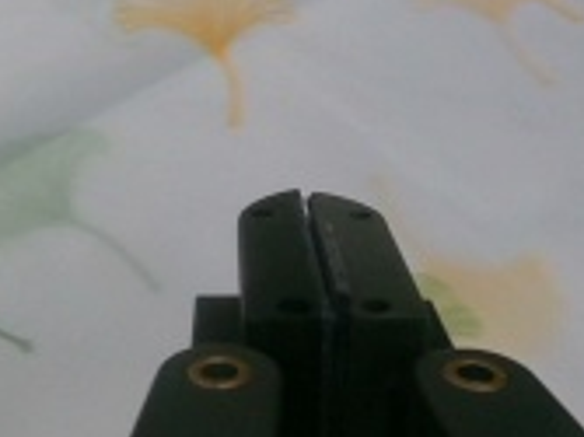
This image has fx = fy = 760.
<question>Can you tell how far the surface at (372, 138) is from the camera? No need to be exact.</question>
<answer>The depth is 218 millimeters.</answer>
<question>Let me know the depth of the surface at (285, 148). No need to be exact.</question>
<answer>Close to 212 millimeters.</answer>
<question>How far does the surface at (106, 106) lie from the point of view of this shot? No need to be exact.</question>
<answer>It's roughly 215 millimeters from the lens.</answer>
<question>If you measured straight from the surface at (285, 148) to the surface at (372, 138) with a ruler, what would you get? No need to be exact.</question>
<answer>About 25 millimeters.</answer>
